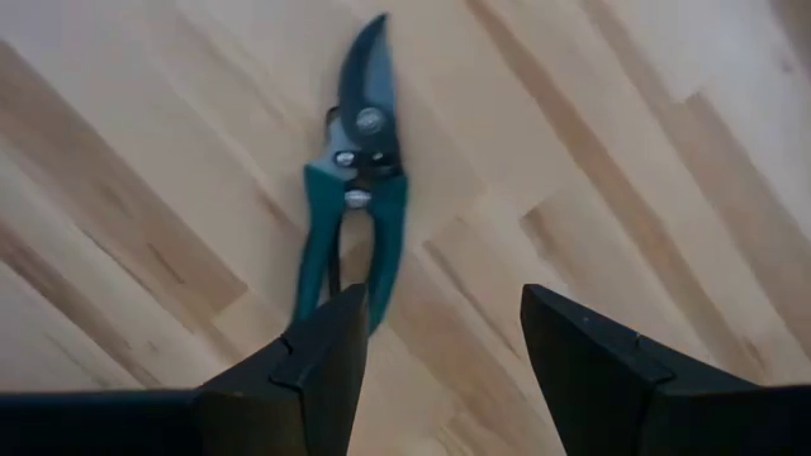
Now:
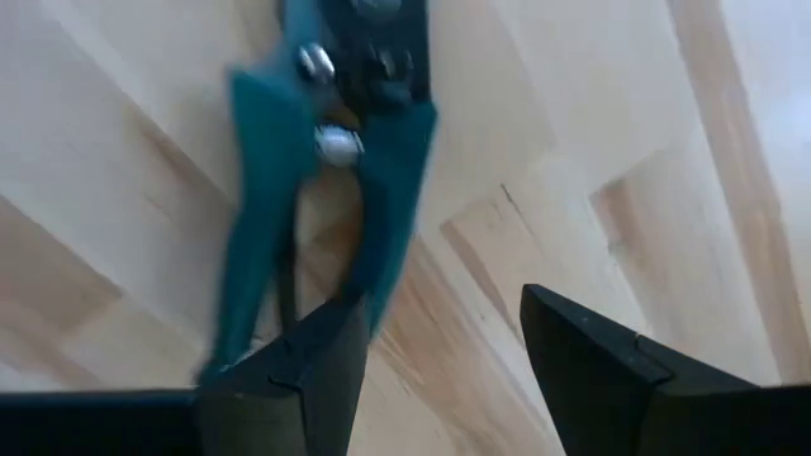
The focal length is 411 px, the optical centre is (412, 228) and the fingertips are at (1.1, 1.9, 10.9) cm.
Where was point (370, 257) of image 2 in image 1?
[380, 262]
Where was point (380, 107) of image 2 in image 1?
[377, 178]
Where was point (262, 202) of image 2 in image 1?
[319, 232]
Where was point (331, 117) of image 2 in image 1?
[355, 184]
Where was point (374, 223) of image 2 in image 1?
[381, 241]
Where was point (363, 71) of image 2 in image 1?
[366, 161]
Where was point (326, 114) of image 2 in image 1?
[352, 183]
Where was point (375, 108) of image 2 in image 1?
[375, 179]
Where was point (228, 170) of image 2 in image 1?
[303, 215]
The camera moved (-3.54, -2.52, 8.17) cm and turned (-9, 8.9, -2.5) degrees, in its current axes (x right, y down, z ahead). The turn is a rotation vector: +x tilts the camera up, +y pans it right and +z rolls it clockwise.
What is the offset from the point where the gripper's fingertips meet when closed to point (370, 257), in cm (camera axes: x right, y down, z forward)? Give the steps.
In image 1: (380, 262)
Lens distortion: small
With the camera's turn undone = (380, 262) rotated by (9, -8.9, 2.5) degrees = (314, 194)
Parallax in y = 194 - 257 = -63 px
Pixels from centre = 194 - 228 = -34 px
Depth = (focal length * move down - pixels from centre * move ahead) / parallax = (411 * (-2.52) - (-34) * 8.17) / (-63) = (-1035.72 - (-277.78)) / (-63) = -757.94 / (-63) = 12.0 cm
Right of the camera = (x - centre x) * depth / focal length = (370 - 412) * 12.0 / 411 = -1.2 cm
Down from the camera = (y - centre y) * depth / focal length = (257 - 228) * 12.0 / 411 = 0.8 cm
From the fingertips = (right, down, depth) - fingertips = (-1.2, 0.8, 12.0) - (1.1, 1.9, 10.9) = (-2.3, -1.1, 1.1) cm
Between the fingers? maybe
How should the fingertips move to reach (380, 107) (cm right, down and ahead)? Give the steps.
In image 1: (377, 178)
Lens distortion: small
With the camera's turn undone = (377, 178) rotated by (9, -8.9, 2.5) degrees = (313, 105)
Parallax in x = 313 - 380 = -67 px
Pixels from centre = 313 - 412 = -99 px
Depth = (focal length * move right - pixels from centre * move ahead) / parallax = (411 * (-3.54) - (-99) * 8.17) / (-67) = (-1454.94 - (-808.83)) / (-67) = -646.11 / (-67) = 9.6 cm
Right of the camera = (x - centre x) * depth / focal length = (380 - 412) * 9.6 / 411 = -0.7 cm
Down from the camera = (y - centre y) * depth / focal length = (107 - 228) * 9.6 / 411 = -2.8 cm
From the fingertips = (right, down, depth) - fingertips = (-0.7, -2.8, 9.6) - (1.1, 1.9, 10.9) = (-1.8, -4.7, -1.3) cm
Between the fingers? no
